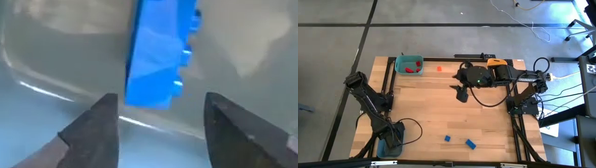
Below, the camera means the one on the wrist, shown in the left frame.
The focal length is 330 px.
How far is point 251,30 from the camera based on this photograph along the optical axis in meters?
0.170

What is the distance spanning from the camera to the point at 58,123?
6.69 inches

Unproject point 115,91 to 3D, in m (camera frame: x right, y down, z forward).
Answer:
(-0.019, 0.004, 0.186)

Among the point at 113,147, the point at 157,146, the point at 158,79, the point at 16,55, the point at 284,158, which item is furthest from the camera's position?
the point at 157,146

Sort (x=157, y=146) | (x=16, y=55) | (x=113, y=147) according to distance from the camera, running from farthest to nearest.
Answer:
(x=157, y=146), (x=16, y=55), (x=113, y=147)

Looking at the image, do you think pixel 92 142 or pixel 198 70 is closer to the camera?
pixel 92 142

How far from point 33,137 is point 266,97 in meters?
0.128

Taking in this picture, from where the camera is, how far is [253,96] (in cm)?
19.4

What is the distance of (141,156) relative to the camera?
0.609ft

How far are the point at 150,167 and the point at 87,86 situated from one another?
0.183ft

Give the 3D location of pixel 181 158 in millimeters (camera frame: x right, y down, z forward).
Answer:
(18, 42, 195)

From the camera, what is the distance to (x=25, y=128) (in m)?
0.158

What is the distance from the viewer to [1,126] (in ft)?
0.497

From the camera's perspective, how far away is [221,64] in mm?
180

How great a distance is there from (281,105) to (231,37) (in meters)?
0.056

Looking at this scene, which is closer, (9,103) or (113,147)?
(113,147)

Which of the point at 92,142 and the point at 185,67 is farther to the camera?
the point at 185,67

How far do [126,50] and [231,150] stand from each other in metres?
0.103

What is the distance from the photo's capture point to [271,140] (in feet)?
0.250

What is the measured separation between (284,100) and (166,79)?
87mm

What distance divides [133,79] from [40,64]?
0.196 feet

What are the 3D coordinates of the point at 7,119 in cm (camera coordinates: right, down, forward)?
(-6.8, 1.7, 15.6)

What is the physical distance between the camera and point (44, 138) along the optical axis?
160 millimetres
